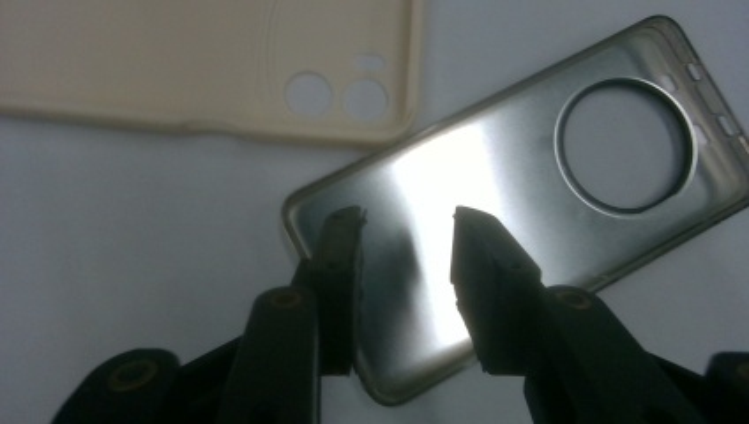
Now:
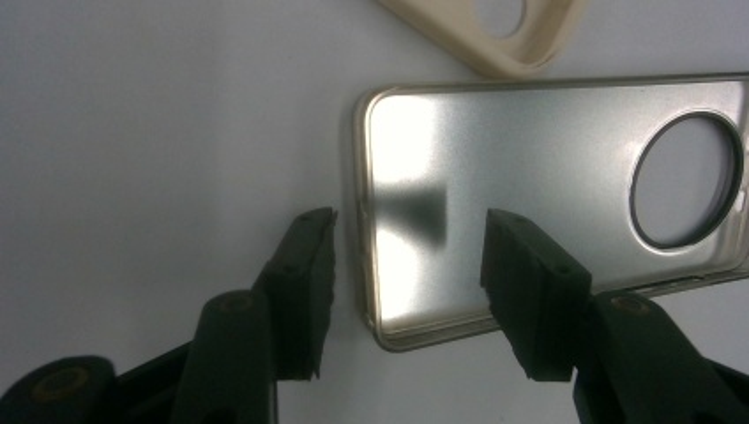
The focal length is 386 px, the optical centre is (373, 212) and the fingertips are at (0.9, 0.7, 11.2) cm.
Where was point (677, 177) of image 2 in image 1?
[614, 143]
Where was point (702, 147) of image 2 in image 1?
[623, 108]
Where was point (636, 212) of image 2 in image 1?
[590, 192]
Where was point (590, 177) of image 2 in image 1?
[522, 180]
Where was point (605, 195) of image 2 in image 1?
[545, 190]
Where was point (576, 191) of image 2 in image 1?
[515, 196]
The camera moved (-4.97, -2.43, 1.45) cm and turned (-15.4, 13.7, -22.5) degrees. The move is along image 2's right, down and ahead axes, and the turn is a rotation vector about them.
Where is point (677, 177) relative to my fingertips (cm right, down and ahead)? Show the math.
In image 1: (614, 143)
Lens distortion: small
Corrected for the turn = (614, 143) rotated by (15.4, -13.7, 22.5) degrees = (537, 123)
Shift in x = 537 - 677 = -140 px
Pixels from centre = 537 - 373 = 164 px
Depth = (focal length * move right - pixels from centre * move ahead) / shift = (386 * (-4.97) - 164 * 1.45) / (-140) = (-1918.42 - 237.8) / (-140) = -2156.22 / (-140) = 15.4 cm
Right of the camera: about 12.3 cm
Down from the camera: about -1.4 cm
From the fingertips = (right, down, depth) - fingertips = (12.3, -1.4, 15.4) - (0.9, 0.7, 11.2) = (11.4, -2.1, 4.2) cm
Between the fingers? no
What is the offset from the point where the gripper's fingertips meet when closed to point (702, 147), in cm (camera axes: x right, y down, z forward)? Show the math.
In image 1: (623, 108)
Lens distortion: small
Corrected for the turn = (623, 108) rotated by (15.4, -13.7, 22.5) degrees = (560, 96)
Shift in x = 560 - 702 = -142 px
Pixels from centre = 560 - 373 = 187 px
Depth = (focal length * move right - pixels from centre * move ahead) / shift = (386 * (-4.97) - 187 * 1.45) / (-142) = (-1918.42 - 271.15) / (-142) = -2189.57 / (-142) = 15.4 cm
Right of the camera: about 13.3 cm
Down from the camera: about -2.6 cm
From the fingertips = (right, down, depth) - fingertips = (13.3, -2.6, 15.4) - (0.9, 0.7, 11.2) = (12.4, -3.3, 4.2) cm
Between the fingers? no
